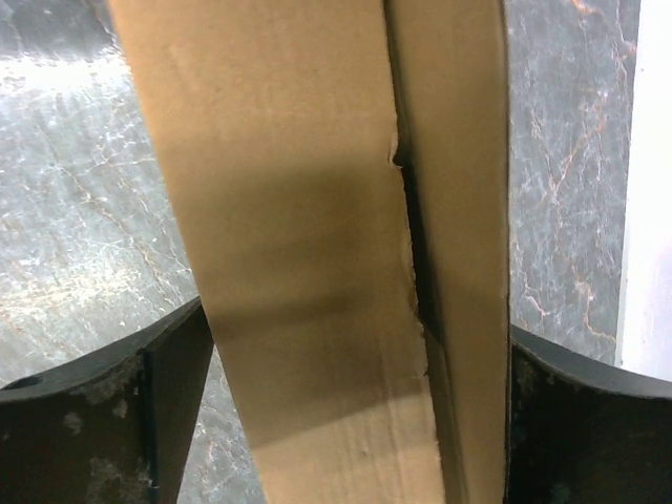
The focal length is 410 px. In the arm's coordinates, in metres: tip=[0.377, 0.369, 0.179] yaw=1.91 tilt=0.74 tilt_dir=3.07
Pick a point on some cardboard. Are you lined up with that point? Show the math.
Cardboard: pixel (269, 107)
Going straight down, the gripper lands at: (327, 302)
Gap right in the image ~ -0.027 m
Gap up in the image ~ 0.062 m
Image right, in the arm's axes = (cos(yaw), sin(yaw)) = (cos(1.91), sin(1.91)) = (-0.333, 0.943)
Image up, in the arm's axes = (-sin(yaw), cos(yaw)) = (-0.943, -0.333)
Move = gap right * image right + gap up * image up = -0.027 * (-0.333, 0.943) + 0.062 * (-0.943, -0.333) = (-0.049, -0.046) m
New position = tip + move = (0.377, 0.369) + (-0.049, -0.046) = (0.328, 0.323) m
Distance to move = sqrt((-0.049)**2 + (-0.046)**2) = 0.067 m
Lined up (within 0.02 m)? 0.067 >= 0.02, so no
